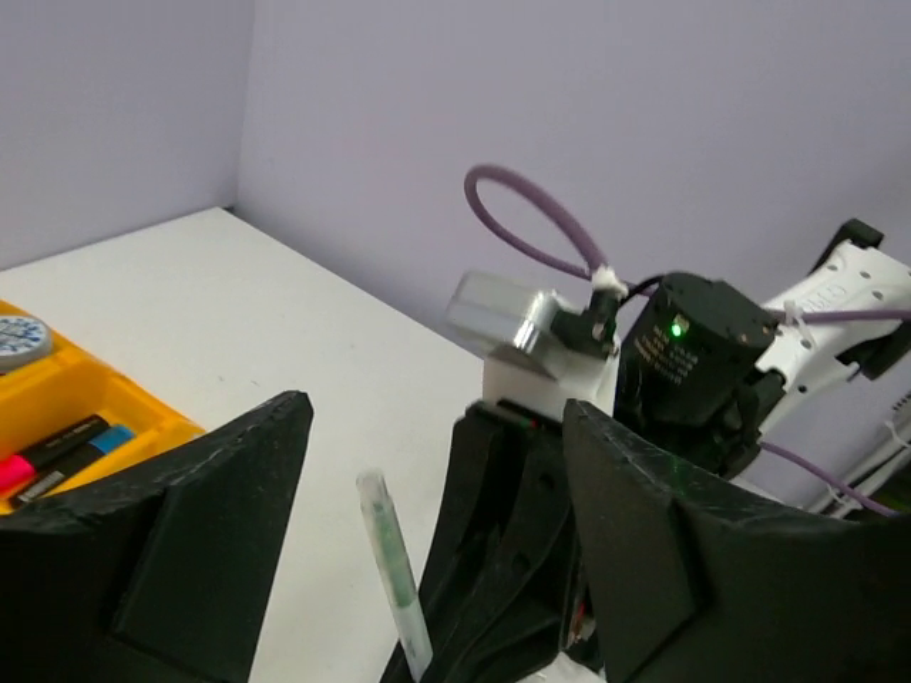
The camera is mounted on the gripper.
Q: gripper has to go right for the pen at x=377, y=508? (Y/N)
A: N
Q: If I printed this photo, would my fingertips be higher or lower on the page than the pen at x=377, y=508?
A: higher
